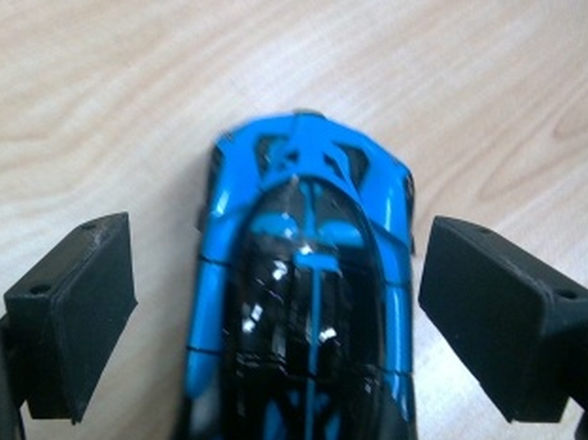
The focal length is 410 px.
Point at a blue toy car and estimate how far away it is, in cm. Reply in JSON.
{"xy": [299, 380], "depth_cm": 10.2}
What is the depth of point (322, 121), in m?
0.144
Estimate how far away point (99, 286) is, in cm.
7.9
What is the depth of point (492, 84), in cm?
17.9
